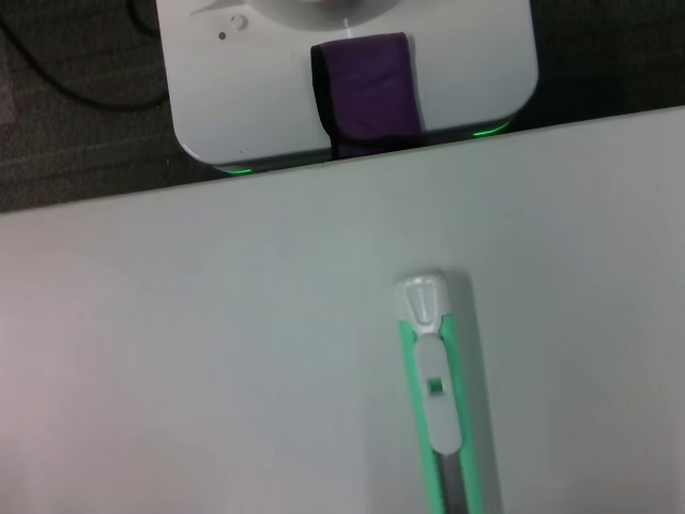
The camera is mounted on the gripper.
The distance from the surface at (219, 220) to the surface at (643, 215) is 13.0 cm.
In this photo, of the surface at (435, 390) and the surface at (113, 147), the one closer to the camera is the surface at (435, 390).
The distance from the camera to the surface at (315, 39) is 74.1 cm.
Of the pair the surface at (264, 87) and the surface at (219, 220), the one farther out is the surface at (264, 87).
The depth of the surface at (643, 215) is 19.6 cm.
